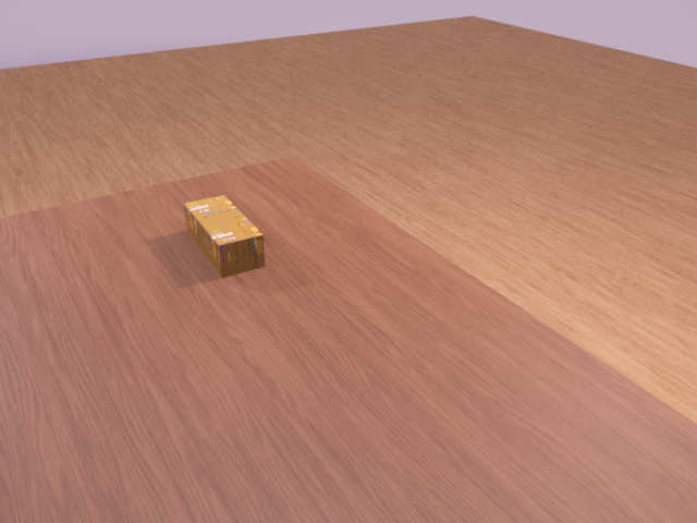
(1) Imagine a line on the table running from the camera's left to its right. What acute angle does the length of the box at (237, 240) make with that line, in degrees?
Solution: 60
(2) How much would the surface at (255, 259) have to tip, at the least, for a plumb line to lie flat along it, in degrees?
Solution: 0
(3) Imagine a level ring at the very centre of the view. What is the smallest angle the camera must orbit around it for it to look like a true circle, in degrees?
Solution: 60
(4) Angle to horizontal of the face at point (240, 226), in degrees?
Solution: 0
